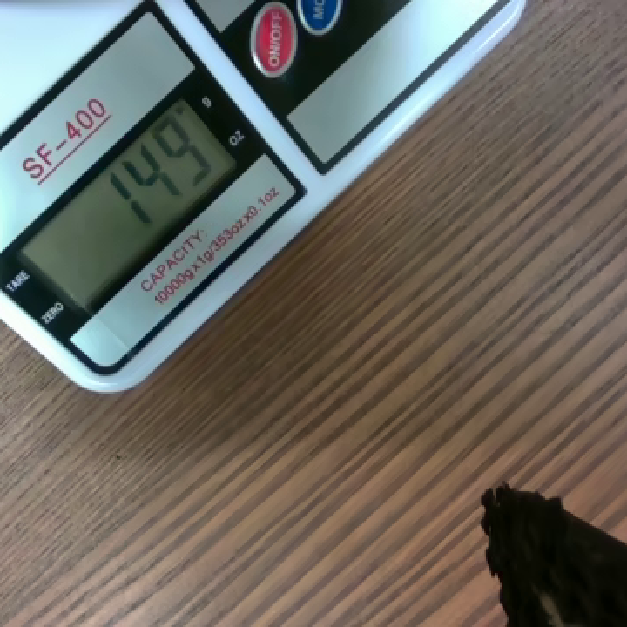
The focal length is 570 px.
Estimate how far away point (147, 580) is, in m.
0.168
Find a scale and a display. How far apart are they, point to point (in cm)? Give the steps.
Scale: at (101, 145), depth ≈ 12.5 cm
Display: at (124, 211), depth ≈ 13.0 cm
Difference in the image plane ≈ 1.4 cm
Depth difference = 13.0 - 12.5 = 0.5 cm
Total distance = √(difference in the image plane² + depth difference²) = √(1.4² + 0.5²) = 1.5 cm
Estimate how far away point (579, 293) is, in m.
0.173
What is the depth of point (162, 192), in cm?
13.1
